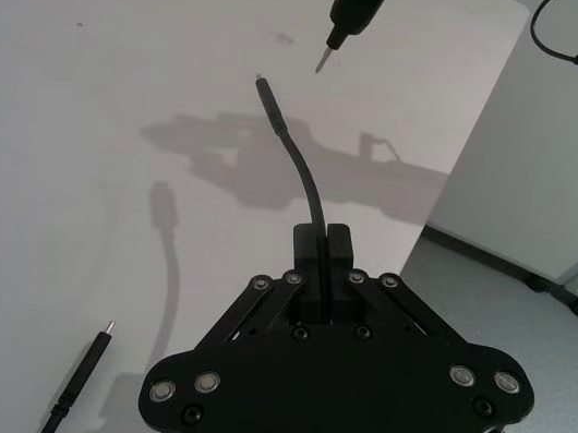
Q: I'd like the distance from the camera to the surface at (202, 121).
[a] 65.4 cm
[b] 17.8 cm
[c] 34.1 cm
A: c
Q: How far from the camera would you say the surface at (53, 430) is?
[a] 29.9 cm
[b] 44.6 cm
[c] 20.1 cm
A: c
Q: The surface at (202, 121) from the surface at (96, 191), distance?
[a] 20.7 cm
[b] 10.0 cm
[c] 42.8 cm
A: b
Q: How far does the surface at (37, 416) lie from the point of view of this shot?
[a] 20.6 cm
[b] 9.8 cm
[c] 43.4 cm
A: a
